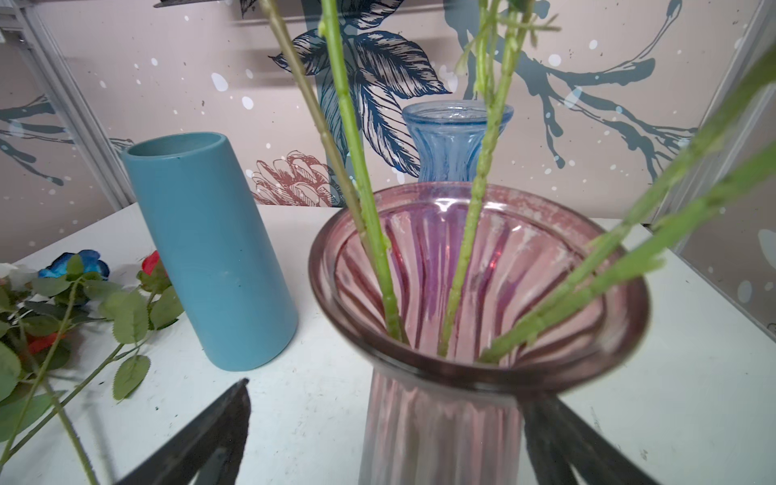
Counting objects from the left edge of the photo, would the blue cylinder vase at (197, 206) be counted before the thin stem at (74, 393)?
no

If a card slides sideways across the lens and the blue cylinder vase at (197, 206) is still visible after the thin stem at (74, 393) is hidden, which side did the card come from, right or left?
left

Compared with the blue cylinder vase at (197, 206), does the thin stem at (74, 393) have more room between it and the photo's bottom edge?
no

